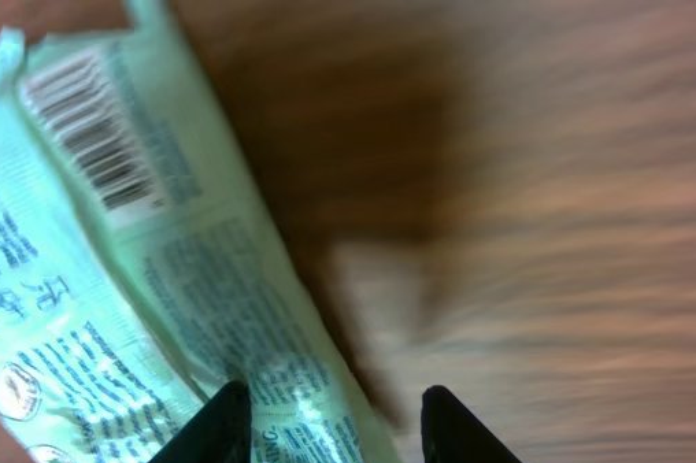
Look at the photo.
Q1. When handing tools across in bottom-to-top image order, which of the black barcode seen at (59, 108) or the green packet seen at (111, 296) passes over last?
A1. The black barcode

Q2. Which side of the photo is the green packet seen at (111, 296) on, right or left?
A2. Left

Q3. Cropping away the lower part of the picture bit by bit, which of the green packet seen at (111, 296) or the black barcode seen at (59, 108) is the last to remain?
A3. The black barcode

Q4. Turning the picture 90 degrees anticlockwise into portrait, which half would hold the green packet seen at (111, 296), the bottom or top?
A4. Bottom

